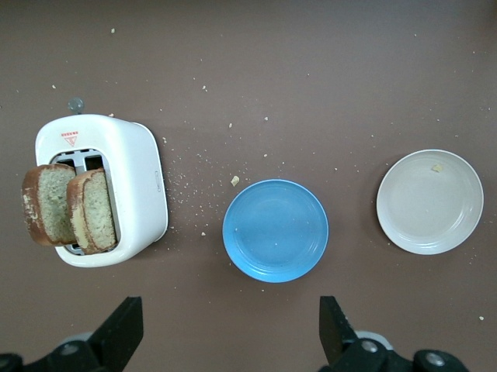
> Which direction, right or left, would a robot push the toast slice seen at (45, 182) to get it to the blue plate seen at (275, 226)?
right
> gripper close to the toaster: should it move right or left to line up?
left
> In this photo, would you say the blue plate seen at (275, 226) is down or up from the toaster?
down
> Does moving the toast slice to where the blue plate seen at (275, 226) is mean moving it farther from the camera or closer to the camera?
farther
